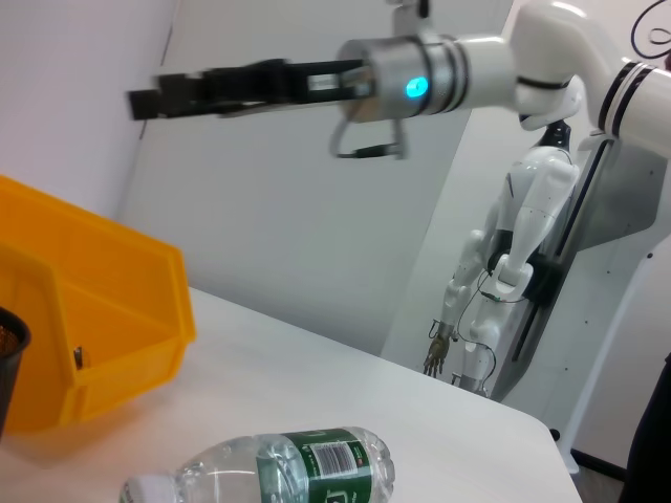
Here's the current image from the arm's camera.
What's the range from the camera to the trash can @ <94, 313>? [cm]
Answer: approx. 52.0 cm
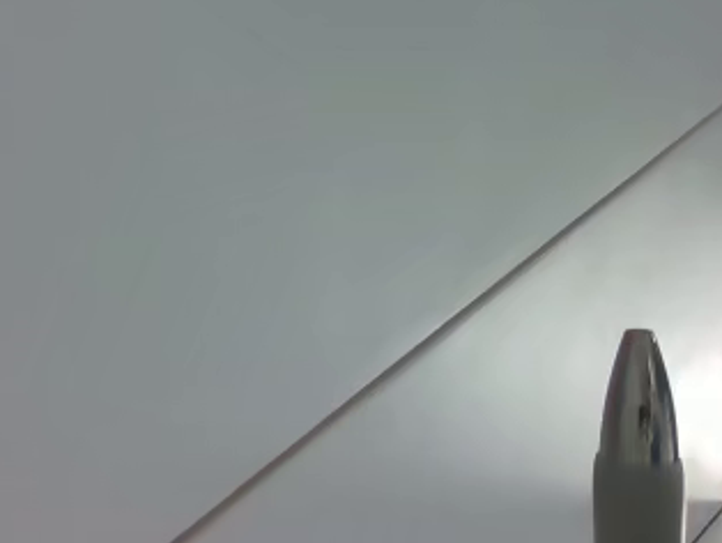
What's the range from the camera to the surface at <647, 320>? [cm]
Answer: approx. 92.5 cm
